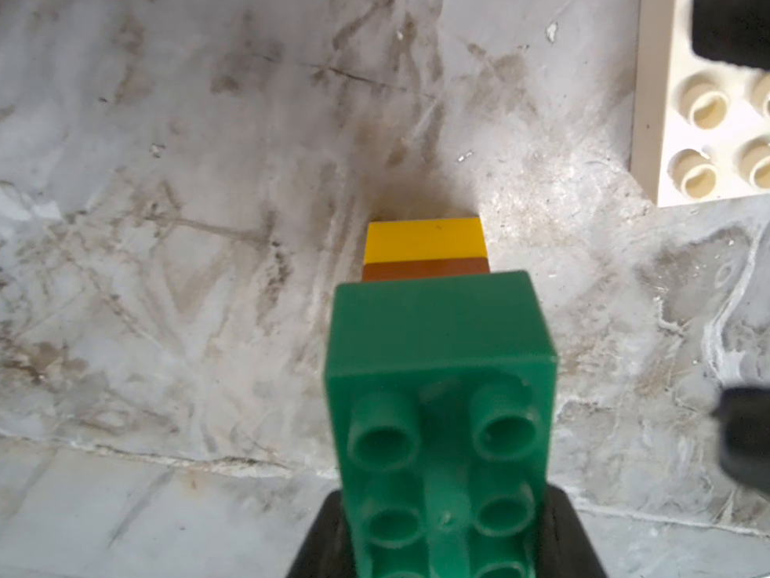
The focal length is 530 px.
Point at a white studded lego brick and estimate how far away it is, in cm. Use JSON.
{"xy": [731, 158], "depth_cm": 12.4}
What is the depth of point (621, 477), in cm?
20.8
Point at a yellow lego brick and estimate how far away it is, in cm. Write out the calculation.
Location: (427, 240)
Endpoints: (366, 243), (484, 238)
Size in pixels = sqrt((484 - 366)**2 + (243 - 238)**2) = 118 px
Real size ~ 3.1 cm
Depth = focal length * real size / size in pixels = 530 * 3.1 / 118 = 13.9 cm
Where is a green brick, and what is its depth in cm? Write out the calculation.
Location: (443, 354)
Endpoints: (341, 471), (547, 455)
Size in pixels = sqrt((547 - 341)**2 + (471 - 455)**2) = 207 px
Real size ~ 2.9 cm
Depth = focal length * real size / size in pixels = 530 * 2.9 / 207 = 7.4 cm
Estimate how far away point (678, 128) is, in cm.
12.0
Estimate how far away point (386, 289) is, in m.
0.08
